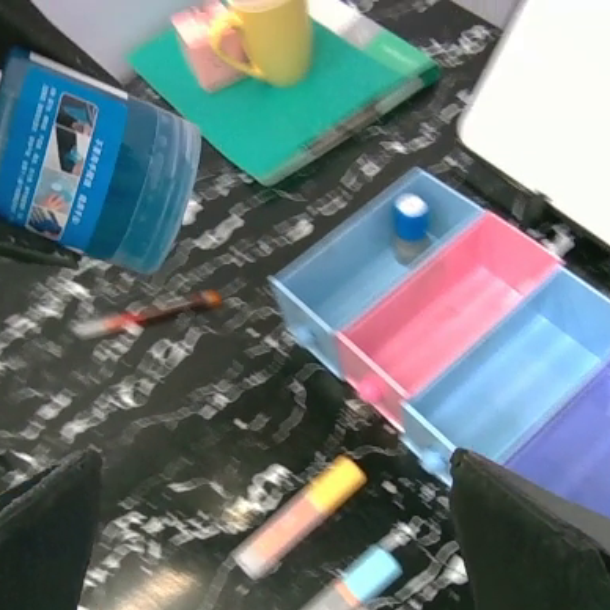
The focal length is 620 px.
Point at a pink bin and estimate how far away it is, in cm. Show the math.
Pixel: (395, 349)
Opposite edges: (358, 392), (518, 230)
Apparent size = √((518 − 358)² + (392 − 230)²) = 228 px
Physical size ≈ 18.2 cm
Depth = focal length × physical size ÷ apparent size = 620 × 18.2 ÷ 228 = 49.5 cm
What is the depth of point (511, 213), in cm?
58.1
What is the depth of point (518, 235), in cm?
48.6
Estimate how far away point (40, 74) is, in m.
0.202
